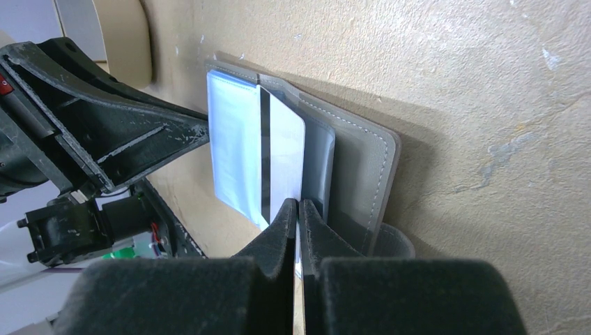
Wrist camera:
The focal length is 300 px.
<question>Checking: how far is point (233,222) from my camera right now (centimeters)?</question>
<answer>The camera is 26.7 centimeters from point (233,222).</answer>
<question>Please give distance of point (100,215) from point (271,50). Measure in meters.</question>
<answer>Approximately 0.406 meters.</answer>
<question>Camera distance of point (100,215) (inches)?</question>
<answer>It's 17.1 inches away.</answer>
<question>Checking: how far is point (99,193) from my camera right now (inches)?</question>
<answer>Around 8.2 inches.</answer>
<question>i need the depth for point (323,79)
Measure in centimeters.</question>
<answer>Roughly 14.0 centimeters.</answer>
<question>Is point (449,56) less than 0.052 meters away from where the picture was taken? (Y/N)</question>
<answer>N</answer>
